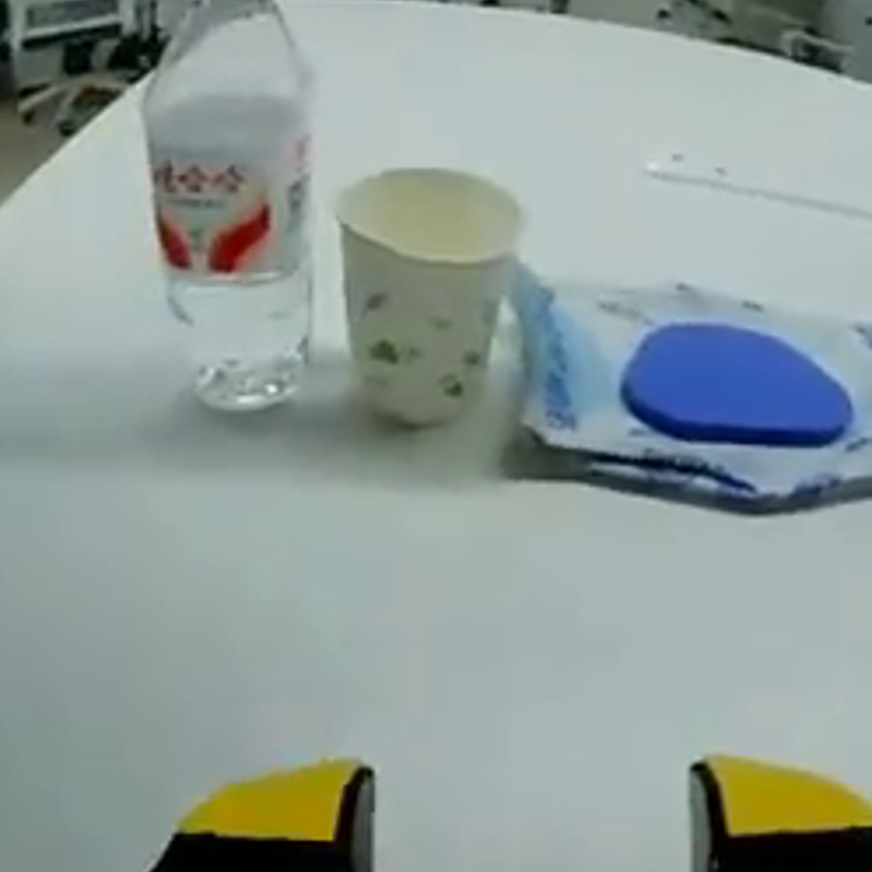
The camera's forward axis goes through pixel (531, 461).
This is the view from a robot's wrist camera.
With the camera at the origin and axes x right, y down, z forward, what are the coordinates of the paper cup in centimetres?
=> (-3.5, -4.3, 24.3)
quick one: x, y, z of the wet wipes pack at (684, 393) from the camera in centimetres? axes x right, y down, z forward.
=> (6.4, -2.2, 30.9)
